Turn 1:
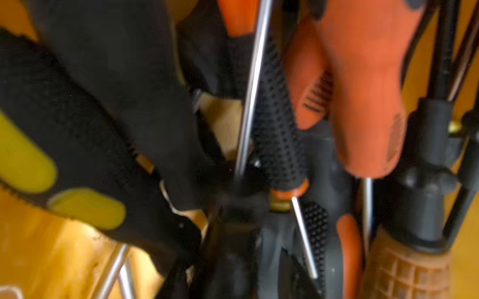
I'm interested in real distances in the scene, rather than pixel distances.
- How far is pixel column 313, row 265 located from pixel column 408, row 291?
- 2.7 centimetres
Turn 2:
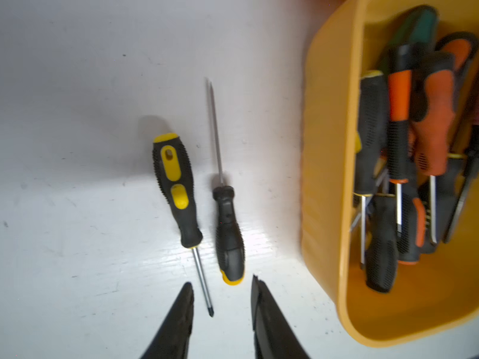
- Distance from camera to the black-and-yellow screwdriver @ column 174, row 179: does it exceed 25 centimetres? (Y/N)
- N
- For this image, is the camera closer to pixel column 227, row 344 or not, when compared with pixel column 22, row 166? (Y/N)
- N
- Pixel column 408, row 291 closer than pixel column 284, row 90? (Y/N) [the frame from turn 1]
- N
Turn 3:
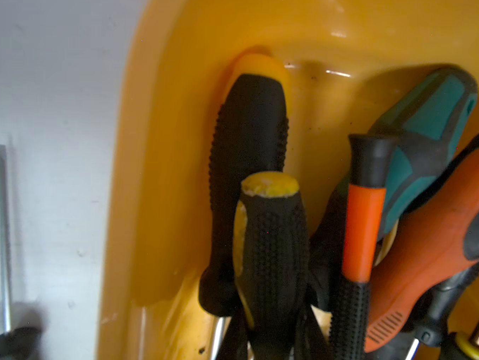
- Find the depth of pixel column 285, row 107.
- 8.4 centimetres
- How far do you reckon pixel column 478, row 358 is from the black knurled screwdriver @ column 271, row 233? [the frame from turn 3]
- 11.5 centimetres
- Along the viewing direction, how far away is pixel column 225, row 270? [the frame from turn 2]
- 16.1 centimetres
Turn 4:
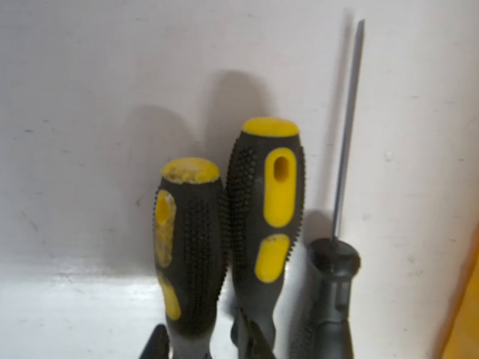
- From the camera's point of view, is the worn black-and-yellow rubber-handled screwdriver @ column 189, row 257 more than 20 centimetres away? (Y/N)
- N
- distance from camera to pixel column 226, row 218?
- 9.3 centimetres
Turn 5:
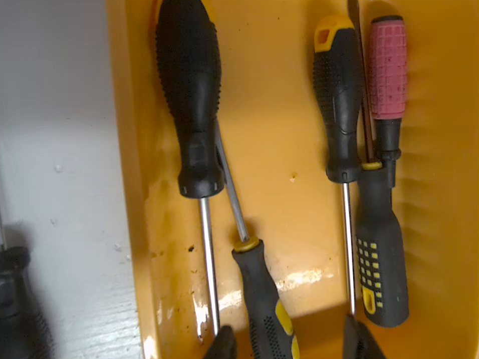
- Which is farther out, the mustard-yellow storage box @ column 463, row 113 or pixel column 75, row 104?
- pixel column 75, row 104
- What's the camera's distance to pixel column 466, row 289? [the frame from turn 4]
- 15.1 centimetres
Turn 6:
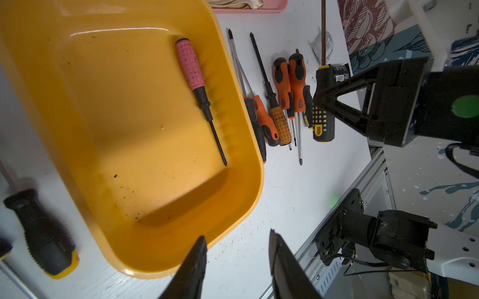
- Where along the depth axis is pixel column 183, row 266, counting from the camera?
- 7.0 centimetres
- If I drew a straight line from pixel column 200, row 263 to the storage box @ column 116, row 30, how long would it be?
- 22.7 centimetres
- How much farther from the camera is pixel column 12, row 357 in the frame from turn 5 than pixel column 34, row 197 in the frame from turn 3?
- 5.7 centimetres
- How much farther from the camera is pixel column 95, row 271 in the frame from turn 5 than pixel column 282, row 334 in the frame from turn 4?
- 5.8 centimetres
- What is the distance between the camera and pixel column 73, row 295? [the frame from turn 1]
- 12.2 centimetres
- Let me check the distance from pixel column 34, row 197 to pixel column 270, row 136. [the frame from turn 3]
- 10.5 centimetres
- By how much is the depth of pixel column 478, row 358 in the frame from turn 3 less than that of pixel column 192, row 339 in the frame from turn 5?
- 10.7 centimetres
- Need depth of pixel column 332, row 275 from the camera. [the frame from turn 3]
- 8.6 centimetres
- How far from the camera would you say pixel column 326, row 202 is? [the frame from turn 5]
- 20.4 centimetres
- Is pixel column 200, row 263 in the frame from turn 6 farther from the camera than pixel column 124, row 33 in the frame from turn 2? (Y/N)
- N
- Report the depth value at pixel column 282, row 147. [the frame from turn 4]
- 8.8 centimetres
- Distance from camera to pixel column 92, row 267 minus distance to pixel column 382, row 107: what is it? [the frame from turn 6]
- 3.0 centimetres
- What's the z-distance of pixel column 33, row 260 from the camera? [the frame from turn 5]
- 18.6 centimetres
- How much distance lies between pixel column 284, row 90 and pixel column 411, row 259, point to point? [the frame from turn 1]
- 6.2 centimetres
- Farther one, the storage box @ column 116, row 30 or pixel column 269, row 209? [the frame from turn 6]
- pixel column 269, row 209
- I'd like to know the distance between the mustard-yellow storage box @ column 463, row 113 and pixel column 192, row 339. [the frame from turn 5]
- 18.1 centimetres
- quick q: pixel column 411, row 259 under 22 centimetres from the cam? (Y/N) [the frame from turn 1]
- Y
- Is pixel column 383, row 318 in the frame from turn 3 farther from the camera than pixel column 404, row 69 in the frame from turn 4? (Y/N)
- N
